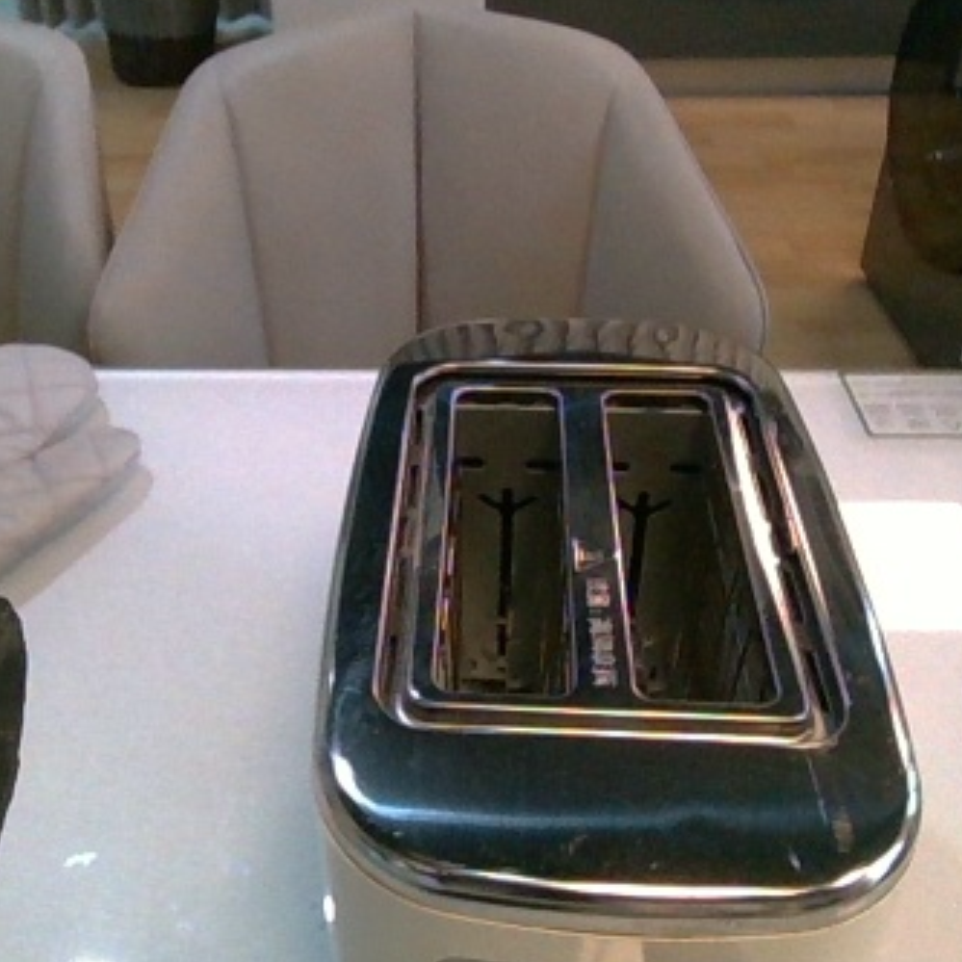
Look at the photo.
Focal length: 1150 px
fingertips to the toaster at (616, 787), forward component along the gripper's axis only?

11.0 cm forward.

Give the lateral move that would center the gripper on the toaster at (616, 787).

Probably 4.2 cm to the right.

